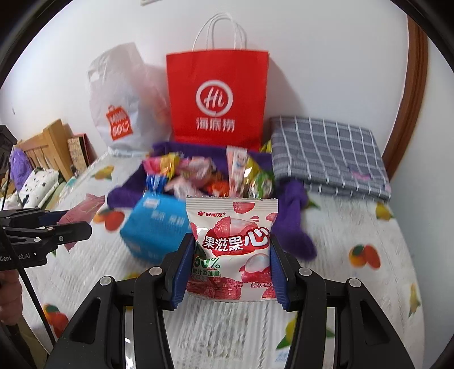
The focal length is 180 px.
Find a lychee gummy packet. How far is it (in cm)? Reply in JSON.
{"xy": [230, 268], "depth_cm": 9.5}
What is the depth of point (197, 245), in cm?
10.4
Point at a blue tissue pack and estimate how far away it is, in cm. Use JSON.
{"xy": [156, 226], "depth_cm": 20.6}
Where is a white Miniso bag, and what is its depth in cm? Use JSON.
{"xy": [128, 108], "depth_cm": 33.8}
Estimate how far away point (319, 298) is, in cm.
5.6
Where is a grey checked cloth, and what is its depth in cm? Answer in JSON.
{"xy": [336, 159], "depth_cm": 36.6}
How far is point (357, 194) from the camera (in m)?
0.322
